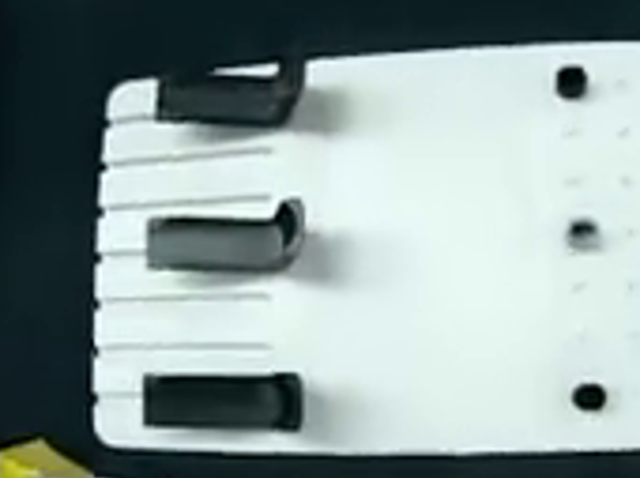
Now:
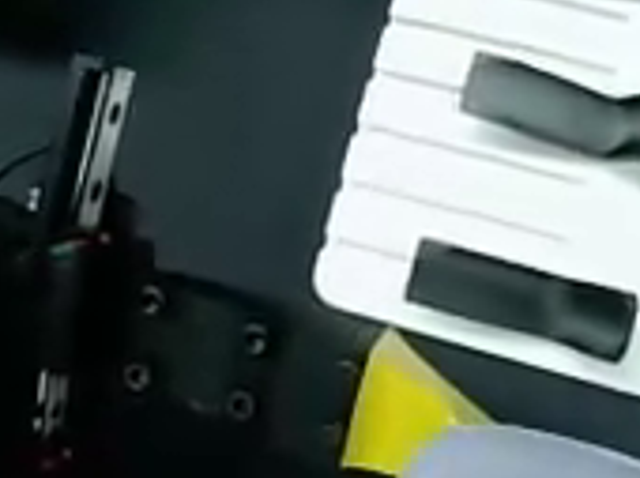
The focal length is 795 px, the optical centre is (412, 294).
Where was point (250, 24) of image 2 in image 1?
[12, 242]
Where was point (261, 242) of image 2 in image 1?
[57, 411]
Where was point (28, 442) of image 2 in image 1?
out of view
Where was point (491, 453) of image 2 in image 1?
out of view
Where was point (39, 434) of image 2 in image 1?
out of view
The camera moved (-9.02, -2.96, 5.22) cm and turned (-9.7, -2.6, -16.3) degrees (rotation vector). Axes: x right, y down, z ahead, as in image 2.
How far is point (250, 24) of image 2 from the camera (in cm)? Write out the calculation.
In image 1: (12, 242)
Lens distortion: too large to triangulate
Estimated depth ≈ 28.4 cm
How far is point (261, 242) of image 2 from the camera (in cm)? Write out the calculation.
In image 1: (57, 411)
Lens distortion: too large to triangulate
Estimated depth ≈ 28.2 cm
